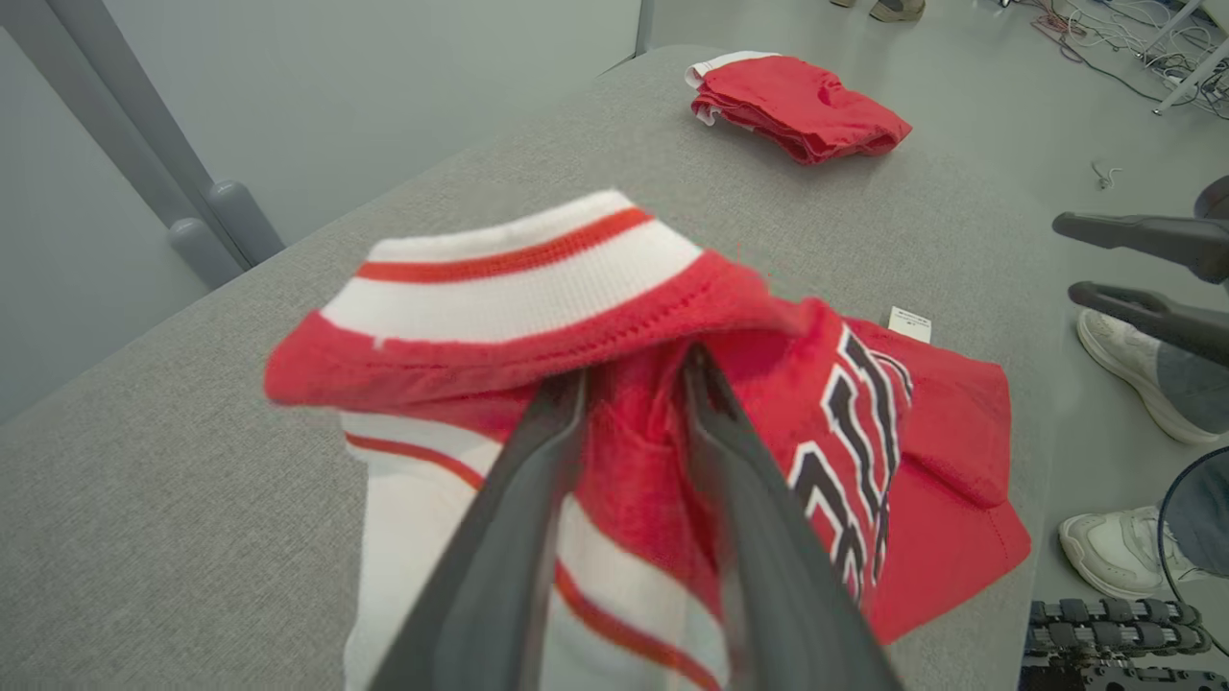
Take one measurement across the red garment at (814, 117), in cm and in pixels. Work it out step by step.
True size ≈ 16.0 cm
Opposite edges: (714, 69), (886, 151)
Apparent size = √((886 − 714)² + (151 − 69)²) = 191 px
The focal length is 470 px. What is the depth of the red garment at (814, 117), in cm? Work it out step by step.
Depth = focal length × true size / apparent size = 470 × 16.0 / 191 = 39.4 cm
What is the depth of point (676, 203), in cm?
34.0
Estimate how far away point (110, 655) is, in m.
0.16
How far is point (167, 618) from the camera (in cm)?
16.6
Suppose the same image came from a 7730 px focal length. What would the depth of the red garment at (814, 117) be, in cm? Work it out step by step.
Depth = focal length × true size / apparent size = 7730 × 16.0 / 191 = 647.5 cm
